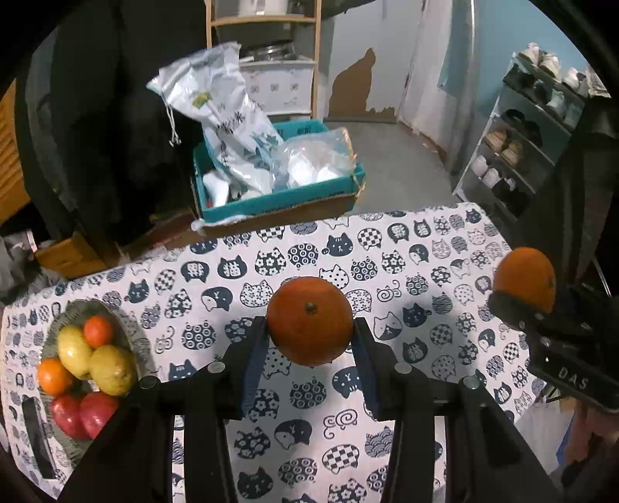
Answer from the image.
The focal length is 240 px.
**Question:** How much is the distance from the cat-print tablecloth at (386, 247) to point (400, 296)? Roughly is fine.
**Answer:** ~8 centimetres

**Question:** Point (149, 169) is further than the cat-print tablecloth at (386, 247) by how much? Roughly is fine.
**Answer:** ~8 centimetres

**Question:** For point (227, 113) and point (280, 378), how much farther from the camera is the first? Roughly is fine.
**Answer:** ~17 centimetres

**Question:** How far is point (149, 169) from point (462, 208)? Roughly is fine.
**Answer:** ~70 centimetres

**Question:** the depth at point (400, 296)? Roughly is fine.
**Answer:** ~32 centimetres

**Question:** Am I right that point (462, 208) is closer to the camera than point (389, 168), or not?
**Answer:** yes

**Question:** depth from camera for point (188, 387)
Roughly is fine.
**Answer:** ~6 centimetres

**Question:** I want to know how far point (389, 168) is from point (227, 113). Roughly is fine.
**Answer:** ~99 centimetres

